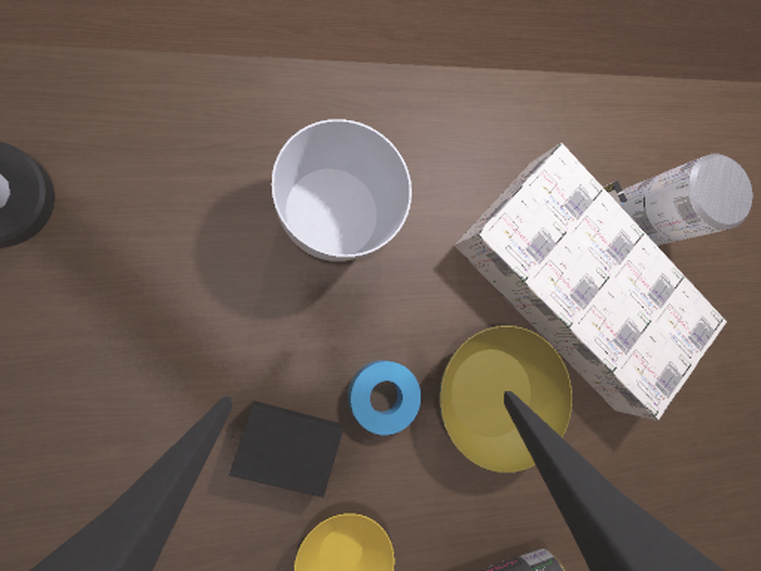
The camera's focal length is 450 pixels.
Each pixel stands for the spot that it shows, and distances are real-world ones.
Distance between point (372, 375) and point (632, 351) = 25.8cm
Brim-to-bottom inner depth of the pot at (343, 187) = 8.4cm
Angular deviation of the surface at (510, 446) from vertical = 42 deg
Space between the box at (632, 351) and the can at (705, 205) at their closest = 1.7cm
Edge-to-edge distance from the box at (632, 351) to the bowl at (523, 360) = 1.7cm
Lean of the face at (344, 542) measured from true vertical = 90 deg
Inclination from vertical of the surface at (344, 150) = 8 deg
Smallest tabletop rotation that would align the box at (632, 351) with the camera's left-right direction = 44 deg
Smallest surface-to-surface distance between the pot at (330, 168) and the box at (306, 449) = 14.0cm
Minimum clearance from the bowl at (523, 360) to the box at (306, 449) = 9.1cm
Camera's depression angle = 76 deg
